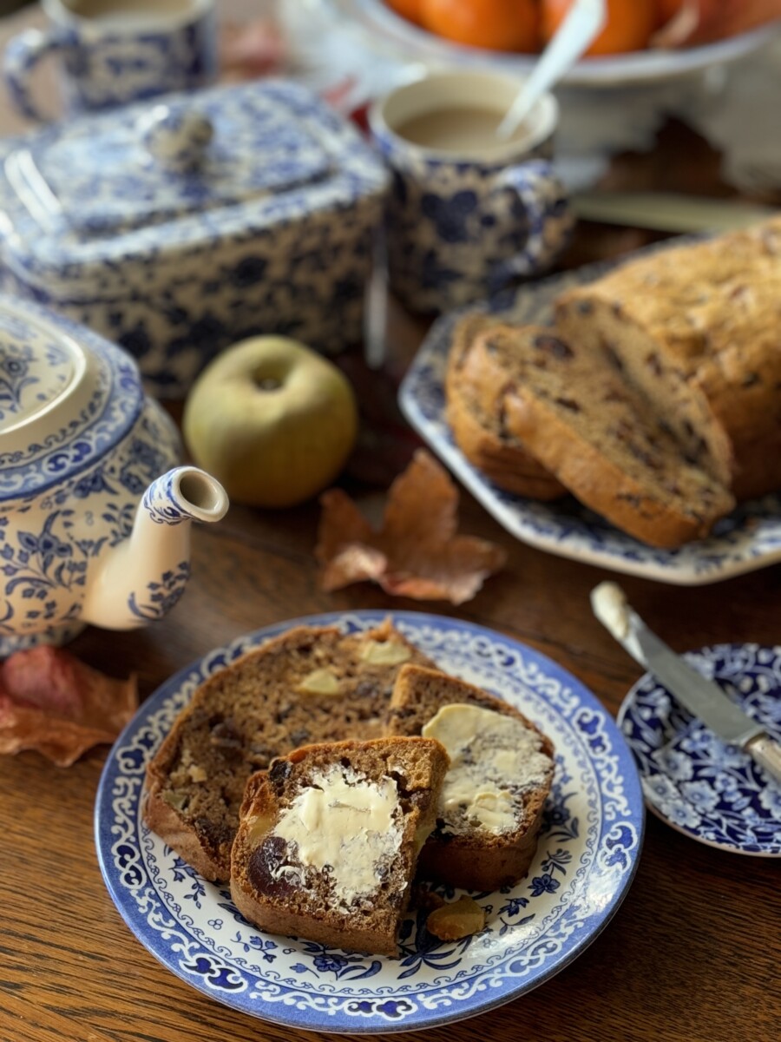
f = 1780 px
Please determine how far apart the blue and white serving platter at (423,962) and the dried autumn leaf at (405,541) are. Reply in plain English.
20.6 cm or so.
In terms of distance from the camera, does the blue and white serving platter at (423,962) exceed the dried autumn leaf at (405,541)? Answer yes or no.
no
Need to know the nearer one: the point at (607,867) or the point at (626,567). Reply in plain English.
The point at (607,867) is closer to the camera.
